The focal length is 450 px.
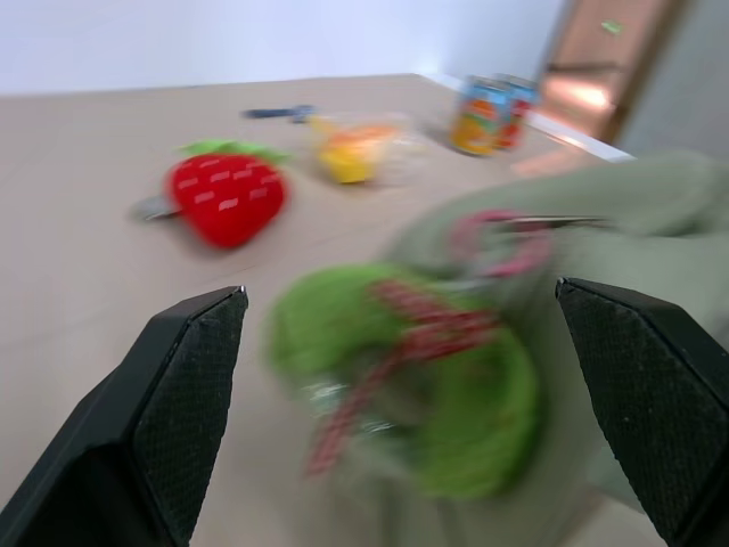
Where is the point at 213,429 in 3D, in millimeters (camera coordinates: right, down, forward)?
(-27, 28, 79)

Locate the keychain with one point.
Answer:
(423,388)

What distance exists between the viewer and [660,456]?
6.8cm

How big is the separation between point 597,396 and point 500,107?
51.8cm

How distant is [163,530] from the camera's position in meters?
0.06

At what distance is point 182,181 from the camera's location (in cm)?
33.2

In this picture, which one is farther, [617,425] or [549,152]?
[549,152]

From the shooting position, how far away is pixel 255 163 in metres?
0.35

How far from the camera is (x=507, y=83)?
0.56m

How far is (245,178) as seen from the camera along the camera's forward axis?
0.34 m

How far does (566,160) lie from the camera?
632 millimetres

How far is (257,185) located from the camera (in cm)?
34.1

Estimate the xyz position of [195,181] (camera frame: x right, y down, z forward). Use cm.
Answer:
(-12.4, -6.8, 33.0)

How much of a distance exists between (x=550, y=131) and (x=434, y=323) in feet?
2.30

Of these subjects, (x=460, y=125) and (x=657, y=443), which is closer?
(x=657, y=443)

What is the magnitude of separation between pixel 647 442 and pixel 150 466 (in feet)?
0.25

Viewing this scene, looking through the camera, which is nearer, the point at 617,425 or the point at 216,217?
the point at 617,425

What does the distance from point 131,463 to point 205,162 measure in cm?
32.0
